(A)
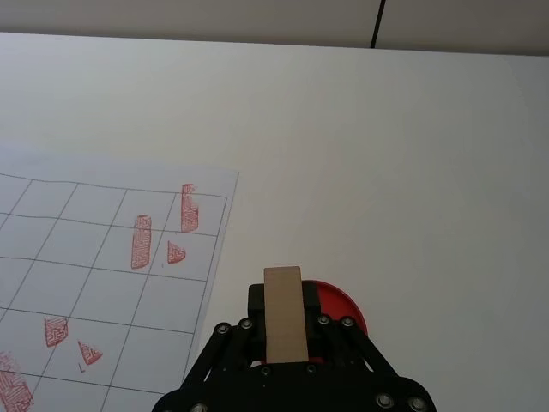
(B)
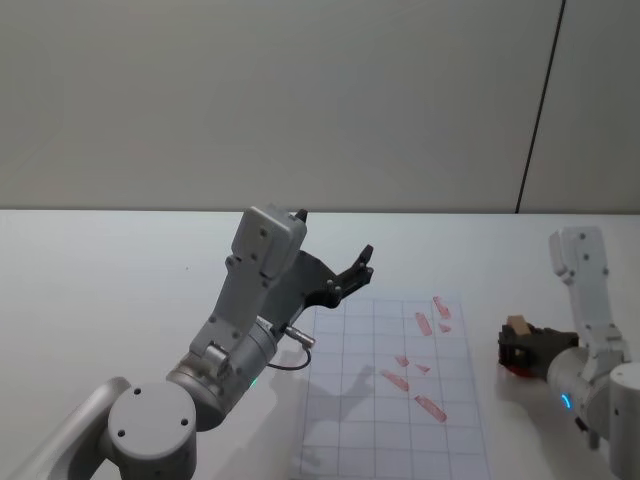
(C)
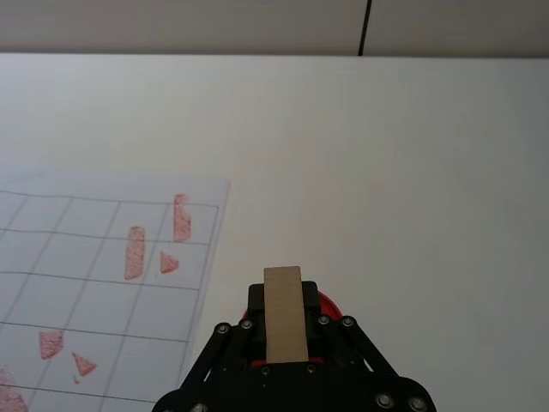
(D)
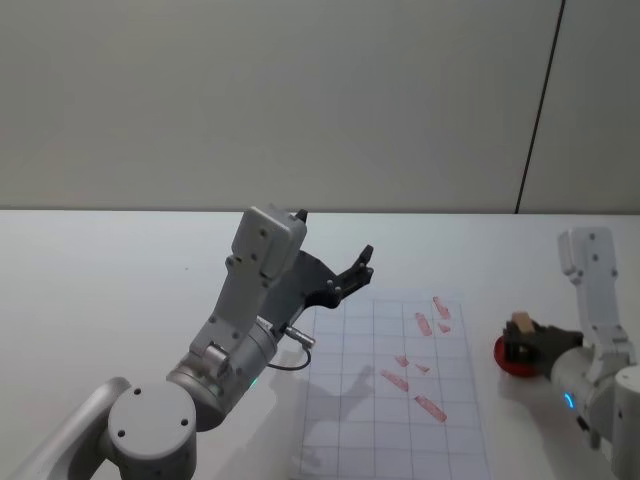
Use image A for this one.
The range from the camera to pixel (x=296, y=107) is 30.9 cm.
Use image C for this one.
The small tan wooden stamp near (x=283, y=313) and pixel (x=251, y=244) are 9.6 cm apart.
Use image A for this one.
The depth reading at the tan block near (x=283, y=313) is 15.0 cm.
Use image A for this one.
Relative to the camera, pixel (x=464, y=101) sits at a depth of 31.0 cm.
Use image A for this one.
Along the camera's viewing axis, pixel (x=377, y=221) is 25.4 cm out.
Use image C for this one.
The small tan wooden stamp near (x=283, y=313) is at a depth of 15.9 cm.
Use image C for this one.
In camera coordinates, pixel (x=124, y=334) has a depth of 21.5 cm.
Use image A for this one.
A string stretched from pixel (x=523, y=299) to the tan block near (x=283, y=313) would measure 18.0 cm.
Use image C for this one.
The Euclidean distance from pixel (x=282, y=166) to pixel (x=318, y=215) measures 5.5 cm.
